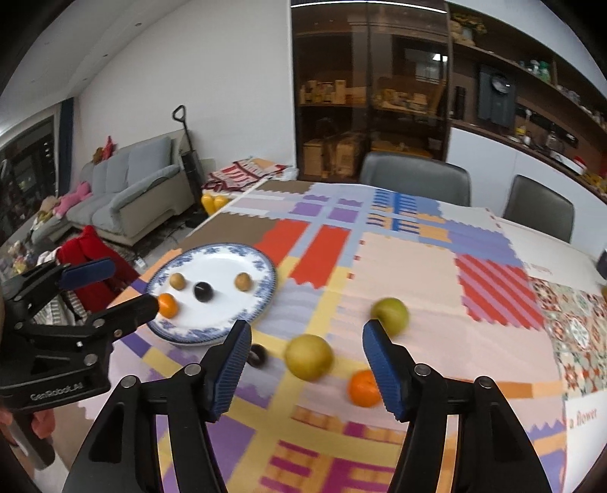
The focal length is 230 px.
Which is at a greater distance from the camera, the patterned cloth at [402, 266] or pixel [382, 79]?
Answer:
pixel [382, 79]
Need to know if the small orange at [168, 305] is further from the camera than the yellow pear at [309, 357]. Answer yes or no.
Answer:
yes
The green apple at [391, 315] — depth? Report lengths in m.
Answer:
about 0.244 meters
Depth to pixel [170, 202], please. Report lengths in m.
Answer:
about 1.795 meters
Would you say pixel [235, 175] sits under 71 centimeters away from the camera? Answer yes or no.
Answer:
no
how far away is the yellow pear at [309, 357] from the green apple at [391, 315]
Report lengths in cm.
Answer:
about 10.3 centimeters
